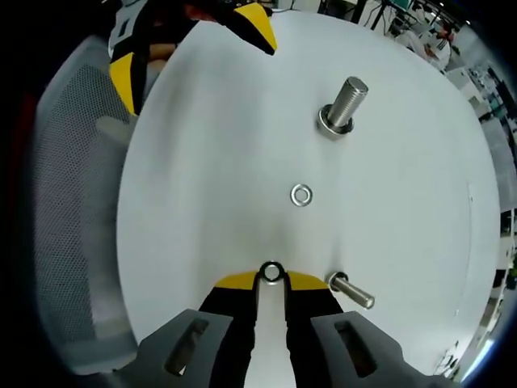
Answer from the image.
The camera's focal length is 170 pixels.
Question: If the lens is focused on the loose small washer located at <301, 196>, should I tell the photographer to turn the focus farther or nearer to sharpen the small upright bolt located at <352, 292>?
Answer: nearer

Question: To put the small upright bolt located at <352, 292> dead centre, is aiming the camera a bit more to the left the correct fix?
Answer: no

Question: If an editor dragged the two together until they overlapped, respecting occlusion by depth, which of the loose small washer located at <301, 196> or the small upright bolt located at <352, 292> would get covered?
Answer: the loose small washer

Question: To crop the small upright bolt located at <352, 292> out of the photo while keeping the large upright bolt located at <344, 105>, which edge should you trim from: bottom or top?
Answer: bottom

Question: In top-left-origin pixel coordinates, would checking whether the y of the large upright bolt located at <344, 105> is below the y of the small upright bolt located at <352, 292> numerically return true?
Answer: yes

